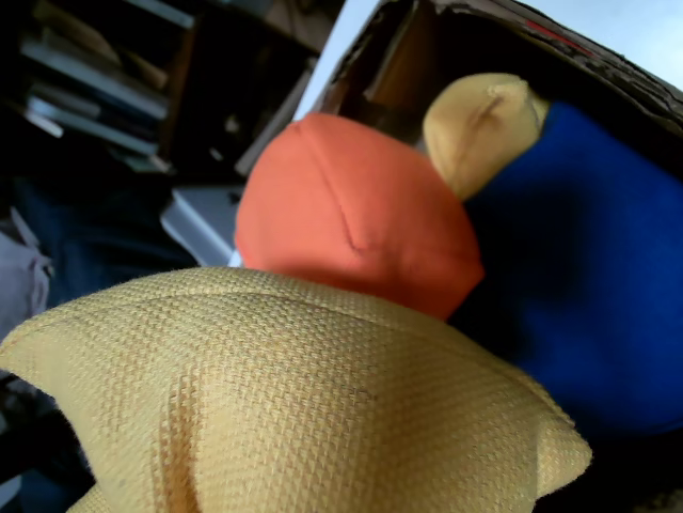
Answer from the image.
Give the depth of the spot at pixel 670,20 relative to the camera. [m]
I'd say 0.139 metres.

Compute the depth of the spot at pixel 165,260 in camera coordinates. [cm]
Maybe 52.0 centimetres.

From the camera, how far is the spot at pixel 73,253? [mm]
Close to 500 millimetres.

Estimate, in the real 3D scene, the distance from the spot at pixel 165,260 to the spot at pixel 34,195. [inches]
Roughly 8.0 inches.

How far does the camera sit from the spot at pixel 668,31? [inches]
Depth: 5.5 inches.

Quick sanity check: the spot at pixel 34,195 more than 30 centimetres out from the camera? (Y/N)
Y

